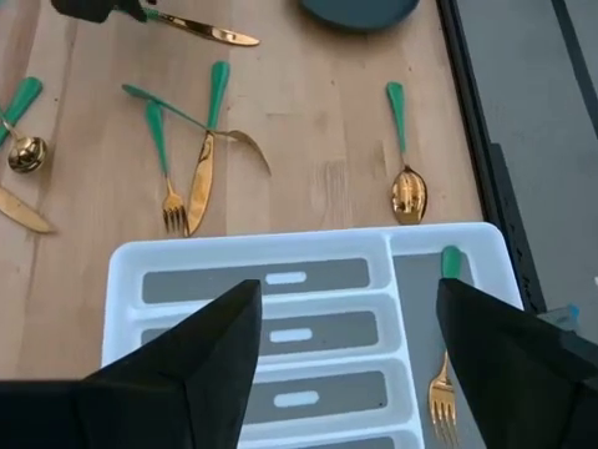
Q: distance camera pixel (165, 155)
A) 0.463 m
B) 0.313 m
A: A)
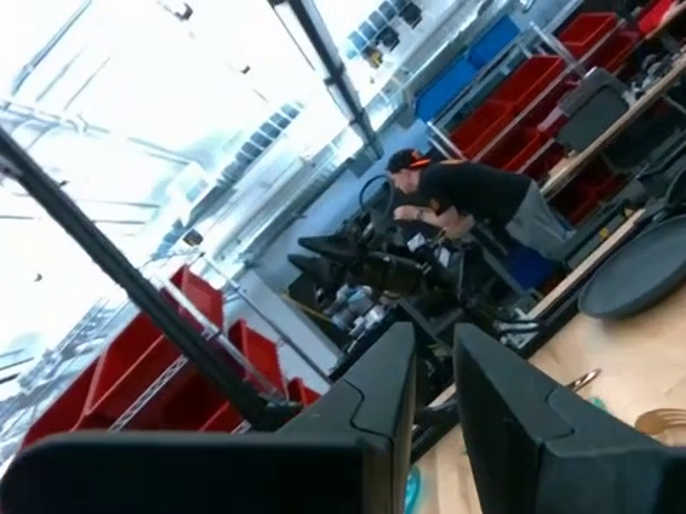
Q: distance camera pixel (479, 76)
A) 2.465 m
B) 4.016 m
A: B)
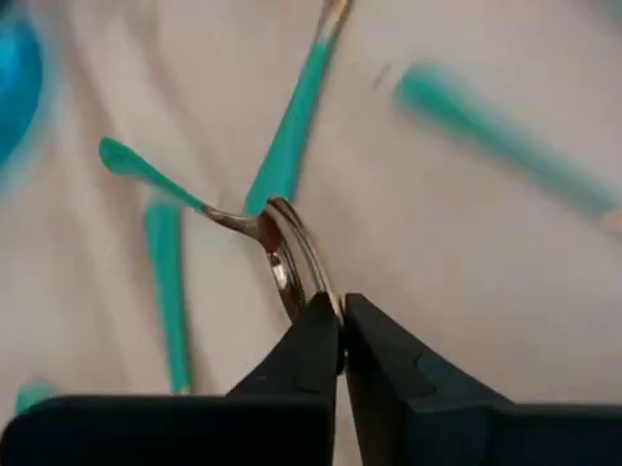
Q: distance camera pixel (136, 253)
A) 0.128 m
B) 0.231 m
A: B)
